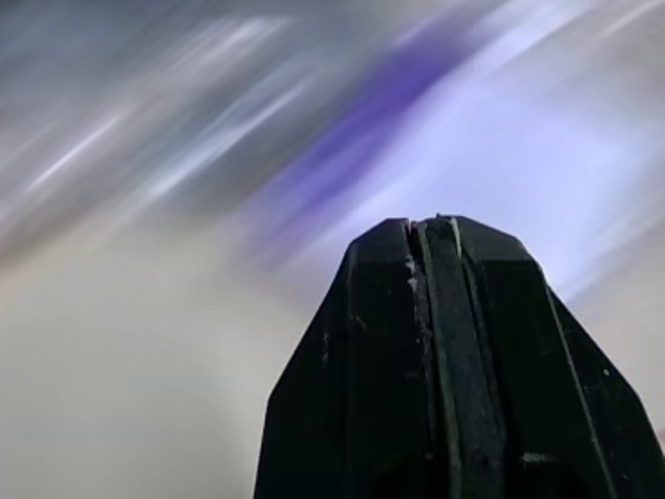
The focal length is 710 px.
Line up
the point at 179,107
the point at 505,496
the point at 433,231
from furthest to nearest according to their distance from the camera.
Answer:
the point at 179,107 > the point at 433,231 > the point at 505,496

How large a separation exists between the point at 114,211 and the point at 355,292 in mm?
358

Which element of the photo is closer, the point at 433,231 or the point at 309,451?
the point at 309,451

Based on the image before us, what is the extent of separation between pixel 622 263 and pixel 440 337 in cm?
25.1

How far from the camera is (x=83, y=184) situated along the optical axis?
397 mm

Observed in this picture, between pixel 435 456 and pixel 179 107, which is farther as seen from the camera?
pixel 179 107

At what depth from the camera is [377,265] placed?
7.8 centimetres

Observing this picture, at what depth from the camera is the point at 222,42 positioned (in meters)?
0.390

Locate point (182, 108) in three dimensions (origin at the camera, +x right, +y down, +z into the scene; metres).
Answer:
(-0.081, -0.077, 0.386)

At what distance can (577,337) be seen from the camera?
7.1cm

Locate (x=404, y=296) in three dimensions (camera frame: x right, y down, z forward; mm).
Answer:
(7, 5, 74)

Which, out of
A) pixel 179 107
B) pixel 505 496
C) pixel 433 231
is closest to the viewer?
pixel 505 496

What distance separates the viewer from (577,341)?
0.230 ft

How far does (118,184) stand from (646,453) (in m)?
0.375

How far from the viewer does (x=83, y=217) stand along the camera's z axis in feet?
1.334

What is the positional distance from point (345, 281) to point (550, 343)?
0.022m

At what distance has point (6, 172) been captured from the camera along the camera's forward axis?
0.387 meters

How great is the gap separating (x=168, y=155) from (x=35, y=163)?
71mm

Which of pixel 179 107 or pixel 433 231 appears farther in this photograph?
pixel 179 107

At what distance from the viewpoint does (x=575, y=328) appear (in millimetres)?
71

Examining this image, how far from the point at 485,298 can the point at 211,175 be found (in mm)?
339

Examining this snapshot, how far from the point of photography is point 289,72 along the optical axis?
386 mm

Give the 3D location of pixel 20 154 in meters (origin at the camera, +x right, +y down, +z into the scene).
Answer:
(-0.169, -0.052, 0.387)
